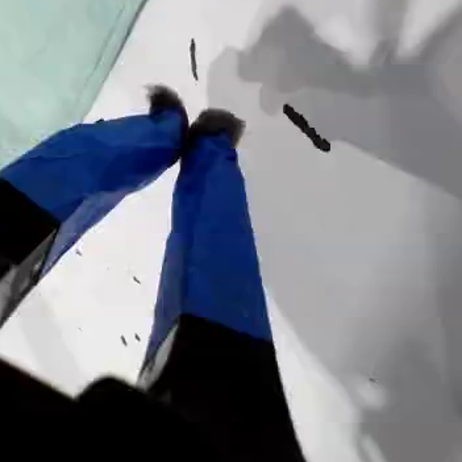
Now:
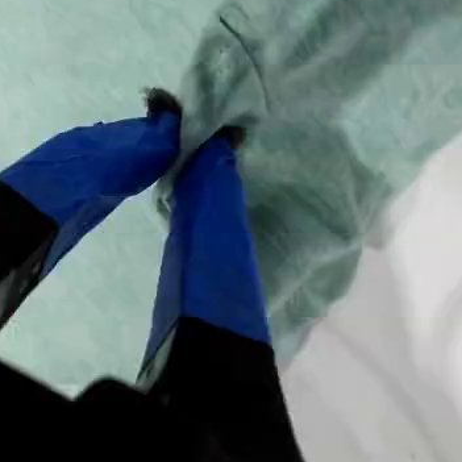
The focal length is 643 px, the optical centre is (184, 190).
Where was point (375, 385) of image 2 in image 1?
out of view
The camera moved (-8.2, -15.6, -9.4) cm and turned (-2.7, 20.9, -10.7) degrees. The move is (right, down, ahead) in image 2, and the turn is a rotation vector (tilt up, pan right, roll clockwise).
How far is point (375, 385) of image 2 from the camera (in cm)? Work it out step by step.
Same point in image 1: out of view, so can't triangulate
Estimated depth ≈ 26.9 cm
